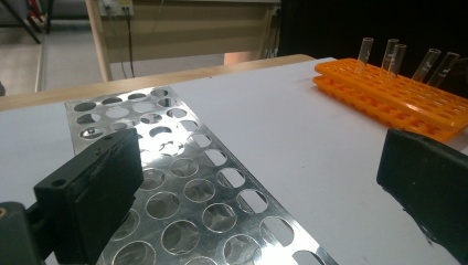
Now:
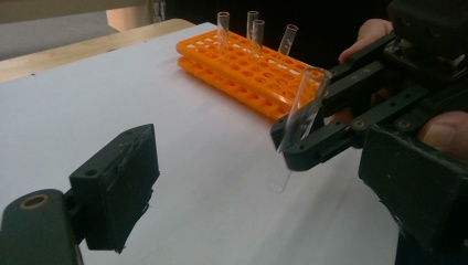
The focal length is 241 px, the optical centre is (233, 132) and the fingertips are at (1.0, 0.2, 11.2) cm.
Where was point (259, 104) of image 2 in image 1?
[392, 116]
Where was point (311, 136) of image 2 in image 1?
out of view
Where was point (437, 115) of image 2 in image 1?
out of view
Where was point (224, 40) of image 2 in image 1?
[365, 61]
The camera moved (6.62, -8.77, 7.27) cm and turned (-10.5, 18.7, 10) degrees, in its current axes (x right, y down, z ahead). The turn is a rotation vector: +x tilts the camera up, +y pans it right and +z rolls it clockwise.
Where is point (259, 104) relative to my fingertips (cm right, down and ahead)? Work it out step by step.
Match in image 1: (392, 116)
Lens distortion: small
With the camera's turn undone = (392, 116) rotated by (10.5, -18.7, -10) degrees = (292, 57)
Shift in y = 57 - 104 = -47 px
Pixels from centre = 57 - 132 = -75 px
Depth = (focal length × move down - pixels from centre × move ahead) / shift = (241 × (-8.77) - (-75) × 7.27) / (-47) = (-2113.57 - (-545.25)) / (-47) = -1568.32 / (-47) = 33.4 cm
Right of the camera = (x - centre x) × depth / focal length = (259 - 233) × 33.4 / 241 = 3.6 cm
Down from the camera = (y - centre y) × depth / focal length = (104 - 132) × 33.4 / 241 = -3.9 cm
Offset = (right, down, depth) - fingertips = (3.6, -3.9, 33.4) - (1.0, 0.2, 11.2) = (2.6, -4.1, 22.2) cm
Between the fingers? no
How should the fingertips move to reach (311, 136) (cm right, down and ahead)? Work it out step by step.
Match in image 1: out of view, so can't triangulate
Estimated depth ≈ 14.5 cm
Right of the camera = (x - centre x) × depth / focal length = (311 - 233) × 14.5 / 241 = 4.7 cm
Down from the camera = (y - centre y) × depth / focal length = (136 - 132) × 14.5 / 241 = 0.2 cm
Offset = (right, down, depth) - fingertips = (4.7, 0.2, 14.5) - (1.0, 0.2, 11.2) = (3.7, 0.0, 3.3) cm
Between the fingers? no
